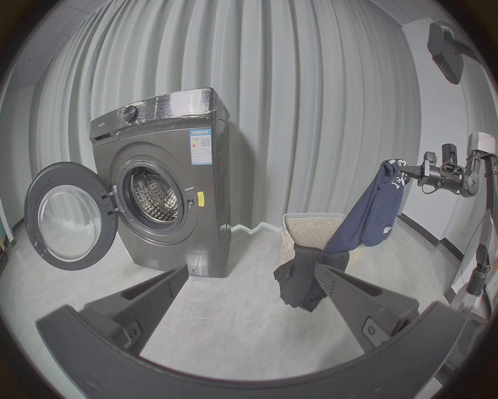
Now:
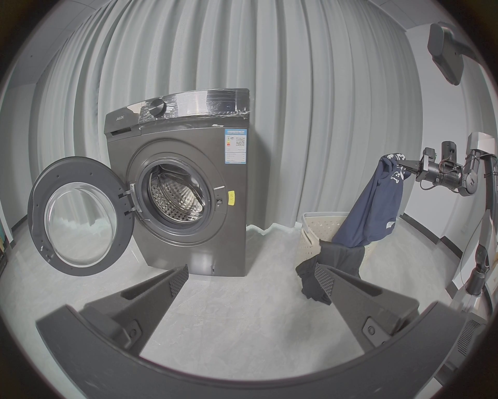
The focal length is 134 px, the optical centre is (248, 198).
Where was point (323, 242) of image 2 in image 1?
[298, 246]
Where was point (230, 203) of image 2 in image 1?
[200, 203]
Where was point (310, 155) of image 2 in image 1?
[297, 154]
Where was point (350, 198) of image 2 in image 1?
[342, 198]
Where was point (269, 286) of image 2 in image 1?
[249, 289]
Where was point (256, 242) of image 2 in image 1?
[242, 243]
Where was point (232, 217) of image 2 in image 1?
[203, 218]
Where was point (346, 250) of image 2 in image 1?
[324, 256]
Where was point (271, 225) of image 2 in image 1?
[259, 224]
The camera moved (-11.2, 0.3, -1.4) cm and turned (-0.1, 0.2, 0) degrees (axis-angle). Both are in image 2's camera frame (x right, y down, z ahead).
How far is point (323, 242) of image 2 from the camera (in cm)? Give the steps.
Same point in image 1: (298, 246)
Lens distortion: too large to triangulate
Depth by eye ≈ 46.0 cm
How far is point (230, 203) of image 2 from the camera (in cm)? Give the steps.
Same point in image 1: (200, 203)
Lens distortion: small
Without the rotation = (200, 203) rotated by (0.1, -0.2, 0) degrees = (199, 203)
Disparity in x = 199 − 230 = -31 px
Pixels from centre = 199 − 248 = -49 px
Depth = (focal length × move right − pixels from centre × move ahead) ÷ disparity = (134 × (-11.2) − (-49) × (-1.4)) ÷ (-31) = (-1500.8 − 68.6) ÷ (-31) = -1569.4 ÷ (-31) = 50.6 cm
